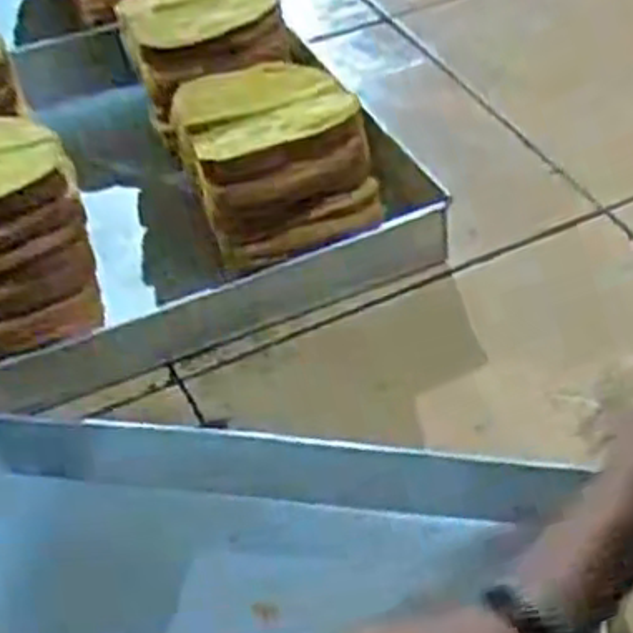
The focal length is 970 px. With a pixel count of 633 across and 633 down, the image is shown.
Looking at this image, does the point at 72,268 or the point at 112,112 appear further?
the point at 112,112

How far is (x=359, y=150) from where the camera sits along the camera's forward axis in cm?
79.4

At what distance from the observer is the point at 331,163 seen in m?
0.795

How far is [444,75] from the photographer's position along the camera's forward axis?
3.517 feet

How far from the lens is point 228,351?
0.770 m

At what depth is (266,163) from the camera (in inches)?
30.44

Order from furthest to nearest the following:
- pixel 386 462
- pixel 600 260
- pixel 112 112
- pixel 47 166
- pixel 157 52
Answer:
pixel 112 112, pixel 157 52, pixel 600 260, pixel 47 166, pixel 386 462

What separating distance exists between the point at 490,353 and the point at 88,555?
13.14 inches

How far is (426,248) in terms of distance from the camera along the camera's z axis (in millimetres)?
796

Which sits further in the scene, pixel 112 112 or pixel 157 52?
pixel 112 112

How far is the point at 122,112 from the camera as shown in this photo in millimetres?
1067

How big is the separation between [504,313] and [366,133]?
0.582 ft

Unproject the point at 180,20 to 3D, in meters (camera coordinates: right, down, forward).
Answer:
(-0.112, -0.249, 0.891)

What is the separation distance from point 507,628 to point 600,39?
41.25 inches

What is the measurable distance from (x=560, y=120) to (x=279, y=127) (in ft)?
2.117

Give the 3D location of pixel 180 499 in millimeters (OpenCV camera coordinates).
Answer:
(-93, 127, 674)

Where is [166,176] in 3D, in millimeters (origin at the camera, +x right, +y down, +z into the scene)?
(-132, -122, 923)

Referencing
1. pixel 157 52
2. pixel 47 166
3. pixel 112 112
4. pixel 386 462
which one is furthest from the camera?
pixel 112 112

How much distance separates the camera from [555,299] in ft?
2.571

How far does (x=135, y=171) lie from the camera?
962 millimetres

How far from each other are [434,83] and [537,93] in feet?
0.824

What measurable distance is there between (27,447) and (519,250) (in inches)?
16.49

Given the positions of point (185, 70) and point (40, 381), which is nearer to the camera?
point (40, 381)
